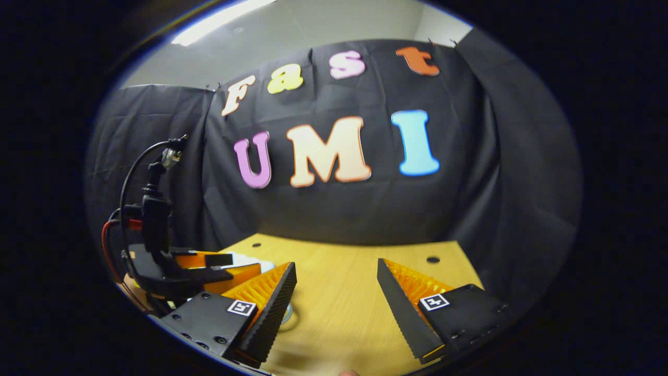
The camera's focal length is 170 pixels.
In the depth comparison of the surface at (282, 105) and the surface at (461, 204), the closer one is the surface at (461, 204).
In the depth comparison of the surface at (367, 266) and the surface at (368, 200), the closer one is the surface at (367, 266).
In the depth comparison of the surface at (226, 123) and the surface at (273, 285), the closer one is the surface at (273, 285).
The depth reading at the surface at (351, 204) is 0.721 metres.
